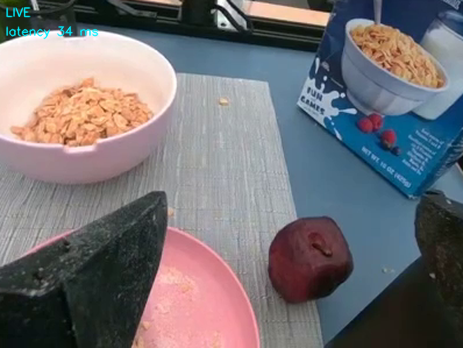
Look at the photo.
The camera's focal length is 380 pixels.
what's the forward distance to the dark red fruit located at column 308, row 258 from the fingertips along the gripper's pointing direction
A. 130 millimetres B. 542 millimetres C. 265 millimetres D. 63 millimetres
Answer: A
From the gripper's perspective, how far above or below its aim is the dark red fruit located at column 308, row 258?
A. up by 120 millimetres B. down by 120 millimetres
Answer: B
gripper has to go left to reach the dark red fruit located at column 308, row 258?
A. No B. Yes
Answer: A
